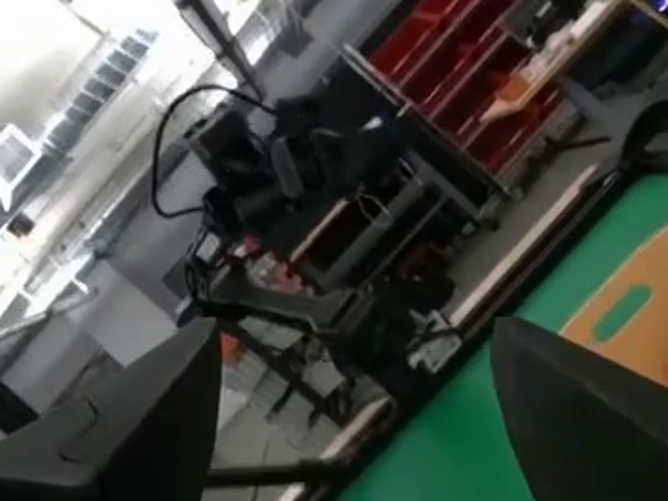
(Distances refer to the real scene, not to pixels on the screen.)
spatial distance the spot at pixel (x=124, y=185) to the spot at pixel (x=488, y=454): 13.1ft
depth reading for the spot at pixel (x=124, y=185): 13.7ft
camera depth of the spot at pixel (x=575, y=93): 8.5ft
